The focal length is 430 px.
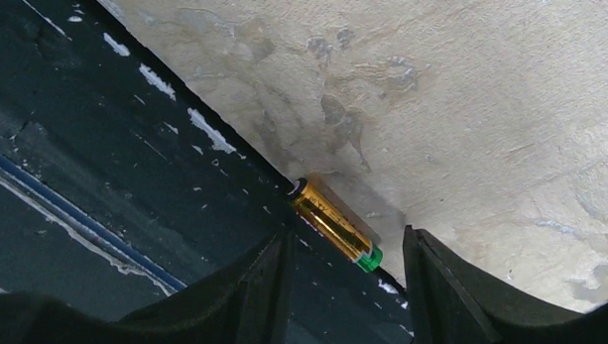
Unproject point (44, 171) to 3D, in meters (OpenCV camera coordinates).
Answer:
(-0.086, -0.001, 0.153)

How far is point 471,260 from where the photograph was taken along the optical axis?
0.163 metres

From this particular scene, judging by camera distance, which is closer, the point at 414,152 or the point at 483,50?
the point at 483,50

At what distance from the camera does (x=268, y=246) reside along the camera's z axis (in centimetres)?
12.3

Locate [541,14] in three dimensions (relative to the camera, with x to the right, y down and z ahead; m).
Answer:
(0.067, -0.045, 0.113)

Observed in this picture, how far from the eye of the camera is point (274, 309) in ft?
0.387

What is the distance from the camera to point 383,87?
0.427 ft

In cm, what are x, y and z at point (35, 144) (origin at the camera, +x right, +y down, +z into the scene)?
(-8.6, -0.9, 14.9)

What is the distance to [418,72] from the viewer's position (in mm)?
126

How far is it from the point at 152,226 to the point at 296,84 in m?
0.075

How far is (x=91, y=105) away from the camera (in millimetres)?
141

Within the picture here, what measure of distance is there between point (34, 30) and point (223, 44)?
53 mm

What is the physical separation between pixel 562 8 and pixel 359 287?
12.1 centimetres

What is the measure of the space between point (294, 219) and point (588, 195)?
105mm

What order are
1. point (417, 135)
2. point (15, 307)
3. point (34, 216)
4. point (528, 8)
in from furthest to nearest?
point (34, 216)
point (417, 135)
point (528, 8)
point (15, 307)

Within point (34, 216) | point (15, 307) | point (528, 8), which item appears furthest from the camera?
point (34, 216)

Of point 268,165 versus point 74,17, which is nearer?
point 74,17

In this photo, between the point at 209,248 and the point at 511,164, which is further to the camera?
the point at 209,248

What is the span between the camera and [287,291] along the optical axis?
141 millimetres

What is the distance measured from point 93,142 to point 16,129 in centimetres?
2.3

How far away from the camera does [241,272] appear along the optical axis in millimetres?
101

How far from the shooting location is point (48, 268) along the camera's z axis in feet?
0.566

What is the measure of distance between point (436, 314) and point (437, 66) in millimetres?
70
